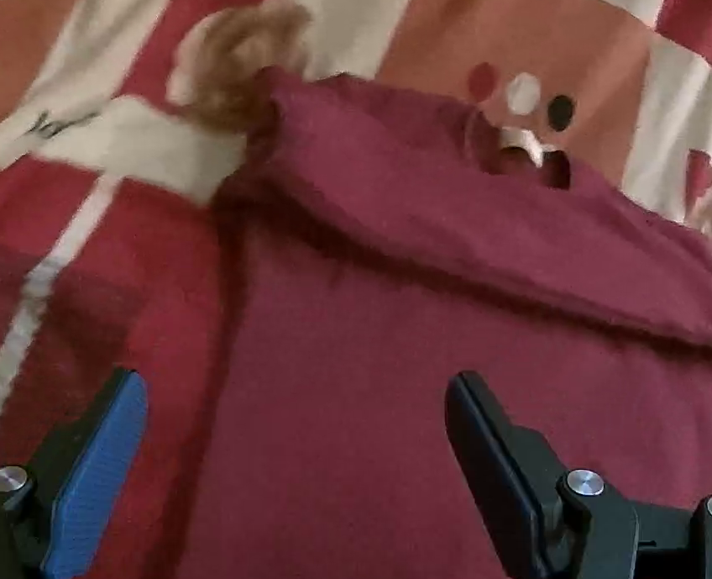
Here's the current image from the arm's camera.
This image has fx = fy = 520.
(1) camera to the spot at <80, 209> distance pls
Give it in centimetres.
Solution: 23.5 cm
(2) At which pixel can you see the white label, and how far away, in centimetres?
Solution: <518, 136>, 40.2 cm
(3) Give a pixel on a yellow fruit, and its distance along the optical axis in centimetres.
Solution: yellow fruit not found
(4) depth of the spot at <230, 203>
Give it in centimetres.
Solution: 25.1 cm
